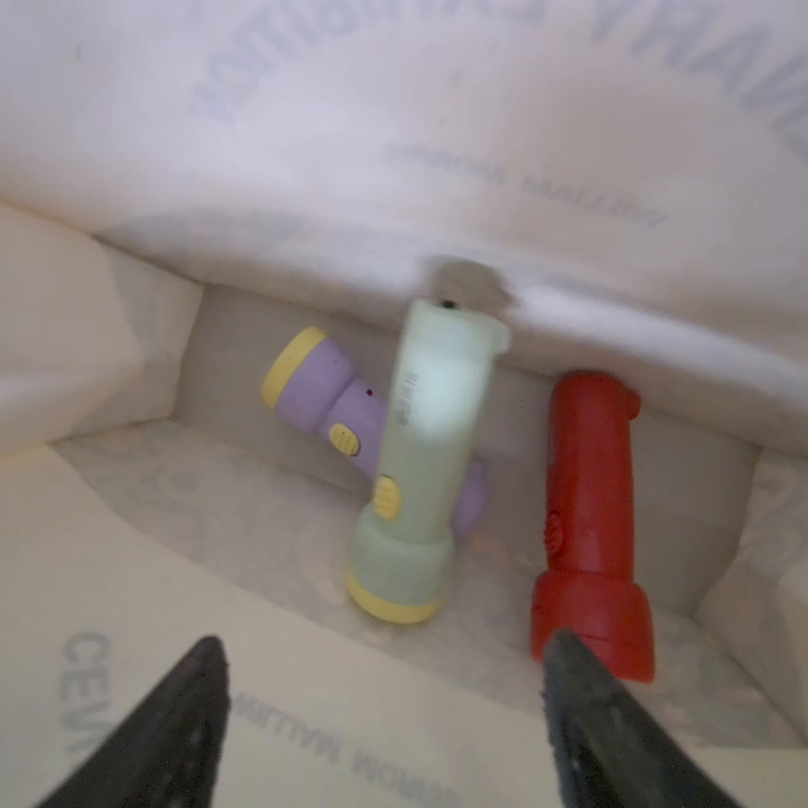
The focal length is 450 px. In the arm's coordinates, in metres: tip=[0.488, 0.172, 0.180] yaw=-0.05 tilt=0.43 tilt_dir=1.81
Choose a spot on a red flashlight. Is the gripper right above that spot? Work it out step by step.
Red flashlight: at (586, 598)
Where the gripper would land: (415, 525)
Error right in the image ≈ 0.067 m
Error up in the image ≈ -0.025 m
Image right, in the arm's axes = (cos(yaw), sin(yaw)) = (cos(-0.05), sin(-0.05)) = (0.999, -0.050)
Image up, in the arm's axes = (-sin(yaw), cos(yaw)) = (0.050, 0.999)
Move = error right * image right + error up * image up = 0.067 * (0.999, -0.050) + (-0.025) * (0.050, 0.999) = (0.066, -0.028) m
Goal = tip + move = (0.488, 0.172) + (0.066, -0.028) = (0.554, 0.144) m
Distance to move = sqrt(0.066^2 + (-0.028)^2) = 0.072 m
Lined up (within 0.02 m)? 0.072 >= 0.02, so no
